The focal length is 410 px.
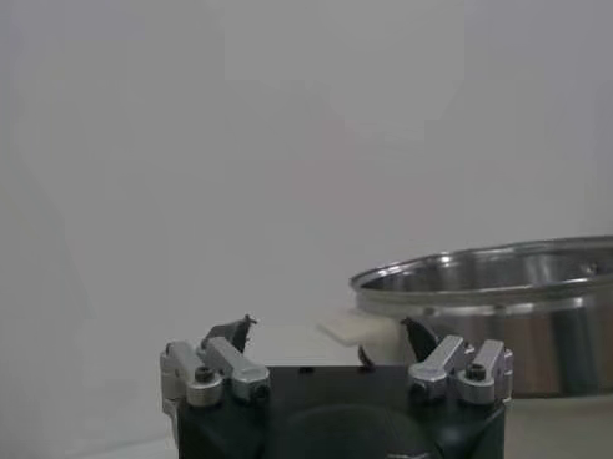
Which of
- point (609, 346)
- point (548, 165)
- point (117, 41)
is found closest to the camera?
point (609, 346)

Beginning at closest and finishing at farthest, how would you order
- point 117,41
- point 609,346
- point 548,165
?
point 609,346, point 117,41, point 548,165

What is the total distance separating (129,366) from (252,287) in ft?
0.70

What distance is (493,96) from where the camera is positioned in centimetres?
69.7

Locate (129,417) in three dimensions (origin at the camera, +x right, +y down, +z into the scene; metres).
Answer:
(-0.266, 0.281, 0.610)

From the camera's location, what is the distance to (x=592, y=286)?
0.25m

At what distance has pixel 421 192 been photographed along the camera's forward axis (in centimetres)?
68.3

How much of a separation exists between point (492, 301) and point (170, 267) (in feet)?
1.54

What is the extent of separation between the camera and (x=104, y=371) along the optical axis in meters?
0.60

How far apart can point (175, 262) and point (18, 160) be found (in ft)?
0.82

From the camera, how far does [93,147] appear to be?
571 mm

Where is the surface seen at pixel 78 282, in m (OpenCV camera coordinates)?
(-0.326, 0.075, 0.582)

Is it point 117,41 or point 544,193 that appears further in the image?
point 544,193

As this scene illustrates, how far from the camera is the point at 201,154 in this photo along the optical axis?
603mm

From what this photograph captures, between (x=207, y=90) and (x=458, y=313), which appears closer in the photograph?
(x=458, y=313)

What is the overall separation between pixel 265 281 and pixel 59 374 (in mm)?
324

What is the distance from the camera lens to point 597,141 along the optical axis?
0.75 metres

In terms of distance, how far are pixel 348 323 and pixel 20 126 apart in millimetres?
516

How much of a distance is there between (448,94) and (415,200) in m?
0.18

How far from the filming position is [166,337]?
2.014 feet

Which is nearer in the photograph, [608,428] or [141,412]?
[608,428]

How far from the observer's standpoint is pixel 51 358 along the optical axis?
1.908 ft

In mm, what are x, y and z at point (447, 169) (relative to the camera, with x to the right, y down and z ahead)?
(237, -102, 690)
